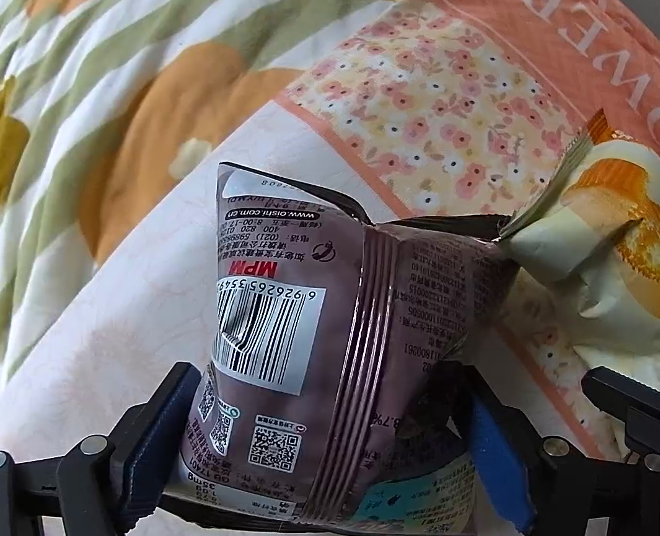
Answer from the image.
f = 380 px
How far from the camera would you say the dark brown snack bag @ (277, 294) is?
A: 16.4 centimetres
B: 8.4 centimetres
B
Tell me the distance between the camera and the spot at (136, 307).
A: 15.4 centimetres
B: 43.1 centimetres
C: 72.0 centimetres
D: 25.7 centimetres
A
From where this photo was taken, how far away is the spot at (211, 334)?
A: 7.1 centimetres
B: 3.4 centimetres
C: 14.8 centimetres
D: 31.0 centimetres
C
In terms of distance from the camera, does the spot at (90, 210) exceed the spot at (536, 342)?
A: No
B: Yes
B
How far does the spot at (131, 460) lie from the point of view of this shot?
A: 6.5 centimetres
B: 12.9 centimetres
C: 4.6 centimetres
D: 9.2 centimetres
A
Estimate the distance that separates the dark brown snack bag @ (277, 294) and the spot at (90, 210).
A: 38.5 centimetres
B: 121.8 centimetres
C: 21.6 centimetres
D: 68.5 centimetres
A
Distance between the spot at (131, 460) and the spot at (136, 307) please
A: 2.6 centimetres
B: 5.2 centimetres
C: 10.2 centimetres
C
